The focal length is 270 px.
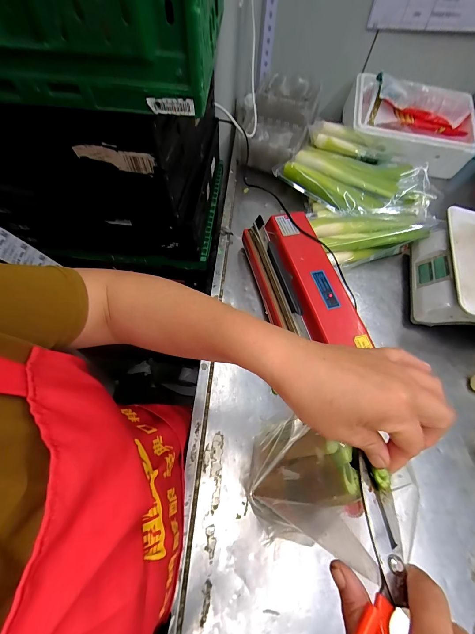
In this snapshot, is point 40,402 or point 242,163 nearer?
point 40,402

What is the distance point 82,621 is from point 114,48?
1.638 ft

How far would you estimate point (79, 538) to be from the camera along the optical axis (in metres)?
0.169

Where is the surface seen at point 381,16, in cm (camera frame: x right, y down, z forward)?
(41.9, -87.4, 79.2)

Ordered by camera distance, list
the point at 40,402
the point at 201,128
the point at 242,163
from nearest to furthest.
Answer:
the point at 40,402 → the point at 201,128 → the point at 242,163

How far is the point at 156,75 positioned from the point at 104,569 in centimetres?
49.6

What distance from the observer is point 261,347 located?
200 millimetres

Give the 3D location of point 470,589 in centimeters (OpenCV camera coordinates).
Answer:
(34.9, 40.8, 40.7)

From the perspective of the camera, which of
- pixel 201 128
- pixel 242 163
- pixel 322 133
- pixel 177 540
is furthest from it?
pixel 242 163

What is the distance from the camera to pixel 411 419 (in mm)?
174

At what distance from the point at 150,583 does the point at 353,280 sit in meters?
0.654

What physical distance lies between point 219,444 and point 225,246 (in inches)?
17.51

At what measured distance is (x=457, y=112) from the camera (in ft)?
2.741

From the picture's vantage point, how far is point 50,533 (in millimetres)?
153

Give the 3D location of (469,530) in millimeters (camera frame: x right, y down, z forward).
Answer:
(375, 344, 439)

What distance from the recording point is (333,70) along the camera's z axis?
95.1cm

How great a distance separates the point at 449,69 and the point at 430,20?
19.6 centimetres

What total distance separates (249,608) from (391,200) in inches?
34.43

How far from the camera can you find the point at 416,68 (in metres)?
0.890

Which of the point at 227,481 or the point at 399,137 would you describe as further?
the point at 399,137

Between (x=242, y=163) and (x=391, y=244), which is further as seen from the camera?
(x=242, y=163)

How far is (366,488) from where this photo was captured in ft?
0.706

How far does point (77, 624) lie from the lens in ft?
0.550
